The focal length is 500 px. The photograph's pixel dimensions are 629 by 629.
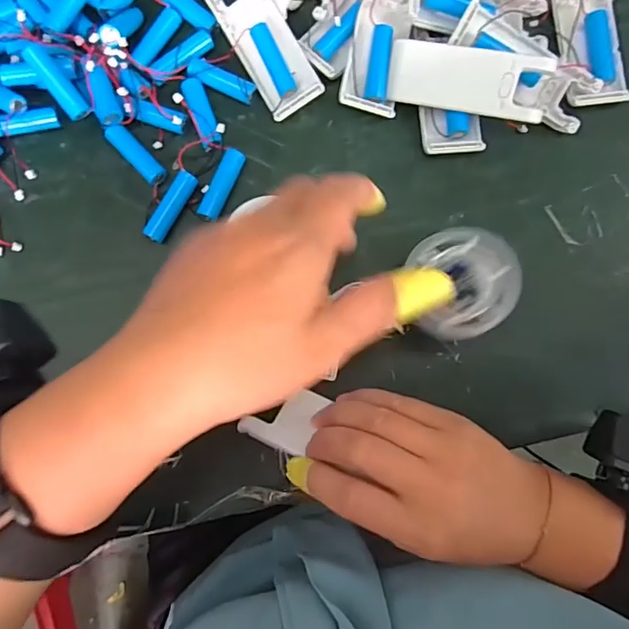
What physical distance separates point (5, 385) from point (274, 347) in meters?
0.109

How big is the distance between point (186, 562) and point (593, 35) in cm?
52.9

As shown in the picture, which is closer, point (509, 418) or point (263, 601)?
point (263, 601)

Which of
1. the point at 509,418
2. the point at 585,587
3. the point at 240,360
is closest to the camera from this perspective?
the point at 240,360

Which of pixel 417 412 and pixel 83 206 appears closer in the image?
pixel 417 412

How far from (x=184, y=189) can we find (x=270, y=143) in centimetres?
6.9

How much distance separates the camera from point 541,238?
342 millimetres

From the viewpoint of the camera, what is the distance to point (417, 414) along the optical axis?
267mm

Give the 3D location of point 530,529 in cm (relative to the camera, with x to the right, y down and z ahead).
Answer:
(11.1, 11.0, 26.8)

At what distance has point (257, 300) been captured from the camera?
18.5 cm

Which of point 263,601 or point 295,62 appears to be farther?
point 295,62

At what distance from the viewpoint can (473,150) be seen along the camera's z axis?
0.341m

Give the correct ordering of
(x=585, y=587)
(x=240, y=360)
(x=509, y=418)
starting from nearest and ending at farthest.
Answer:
(x=240, y=360)
(x=585, y=587)
(x=509, y=418)

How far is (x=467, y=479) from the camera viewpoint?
0.250 meters

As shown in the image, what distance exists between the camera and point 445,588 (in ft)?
0.904

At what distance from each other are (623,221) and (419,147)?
0.146 m

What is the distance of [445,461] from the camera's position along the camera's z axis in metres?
0.246

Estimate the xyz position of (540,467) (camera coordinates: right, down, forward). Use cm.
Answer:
(12.5, 8.4, 28.6)

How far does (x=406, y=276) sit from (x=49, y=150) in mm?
281

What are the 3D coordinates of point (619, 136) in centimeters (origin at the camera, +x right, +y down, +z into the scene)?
(20.9, -12.3, 34.3)

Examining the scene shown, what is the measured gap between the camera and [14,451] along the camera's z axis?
7.25 inches

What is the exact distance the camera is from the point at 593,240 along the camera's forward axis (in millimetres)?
340

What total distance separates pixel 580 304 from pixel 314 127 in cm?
21.6
